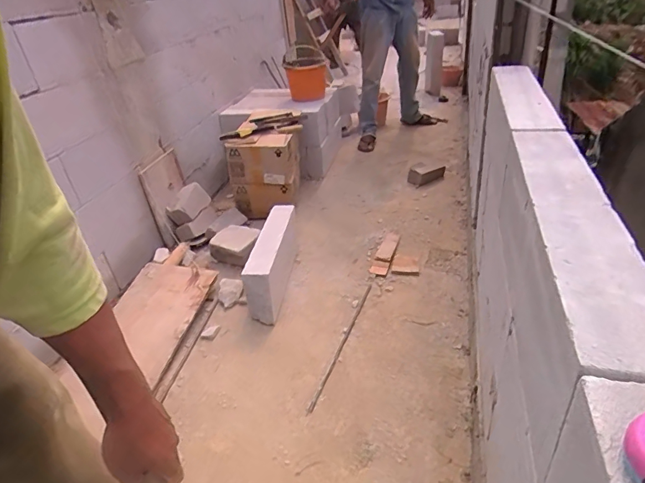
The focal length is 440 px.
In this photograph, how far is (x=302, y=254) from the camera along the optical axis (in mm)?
2061

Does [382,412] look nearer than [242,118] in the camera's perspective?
Yes

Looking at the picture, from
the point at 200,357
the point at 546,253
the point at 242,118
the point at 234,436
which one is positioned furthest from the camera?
the point at 242,118

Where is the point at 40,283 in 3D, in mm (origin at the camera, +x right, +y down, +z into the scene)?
(-265, 39, 409)

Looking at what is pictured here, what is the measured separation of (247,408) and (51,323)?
1.01 meters

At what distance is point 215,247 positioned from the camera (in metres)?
2.04

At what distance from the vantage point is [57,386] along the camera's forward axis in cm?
63.0

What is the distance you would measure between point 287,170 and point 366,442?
1.44m

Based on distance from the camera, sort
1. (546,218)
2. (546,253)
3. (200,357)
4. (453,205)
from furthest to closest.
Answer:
(453,205), (200,357), (546,218), (546,253)

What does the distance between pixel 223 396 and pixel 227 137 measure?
54.03 inches

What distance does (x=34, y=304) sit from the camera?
421 mm

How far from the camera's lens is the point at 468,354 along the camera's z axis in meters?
1.46

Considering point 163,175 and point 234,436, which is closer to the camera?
point 234,436

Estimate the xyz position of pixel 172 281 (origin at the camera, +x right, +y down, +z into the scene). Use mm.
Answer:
(-625, 168, 1817)

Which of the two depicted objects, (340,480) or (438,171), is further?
(438,171)

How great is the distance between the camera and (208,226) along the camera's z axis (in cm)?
223.9

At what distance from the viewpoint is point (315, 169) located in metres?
2.82

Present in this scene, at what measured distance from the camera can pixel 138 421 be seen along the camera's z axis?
1.630 feet

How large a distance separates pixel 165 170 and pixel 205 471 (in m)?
1.46

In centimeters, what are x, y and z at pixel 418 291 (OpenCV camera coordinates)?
(40.0, 20.9, 181.1)

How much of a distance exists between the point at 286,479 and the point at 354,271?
996 millimetres

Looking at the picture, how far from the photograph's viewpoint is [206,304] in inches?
70.26

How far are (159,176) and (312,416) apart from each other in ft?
4.60
